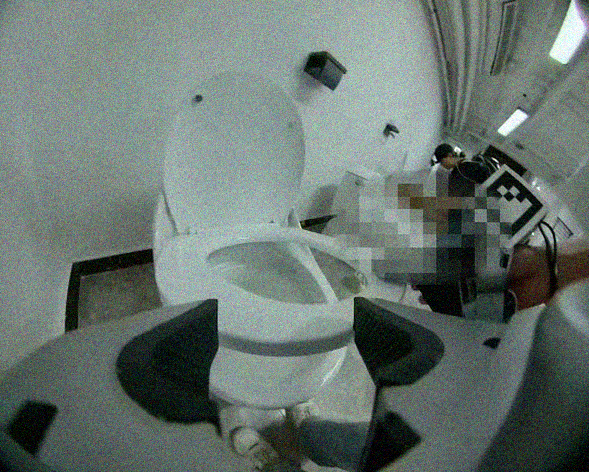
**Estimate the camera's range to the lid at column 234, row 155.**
35.2 centimetres.

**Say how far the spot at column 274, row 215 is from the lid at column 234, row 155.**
20.6 centimetres.

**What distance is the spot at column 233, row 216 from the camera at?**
42.0 centimetres.

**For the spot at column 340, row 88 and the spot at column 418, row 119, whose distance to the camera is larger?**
The spot at column 418, row 119.

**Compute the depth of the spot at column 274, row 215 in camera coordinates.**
49.2 centimetres.

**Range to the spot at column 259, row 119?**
34.0 centimetres.

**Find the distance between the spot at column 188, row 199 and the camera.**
33.1 centimetres.

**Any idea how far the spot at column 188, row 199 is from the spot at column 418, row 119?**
276.7 centimetres.

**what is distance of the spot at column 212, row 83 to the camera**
23.7 centimetres.

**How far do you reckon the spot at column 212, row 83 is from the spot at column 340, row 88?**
82.0 centimetres.

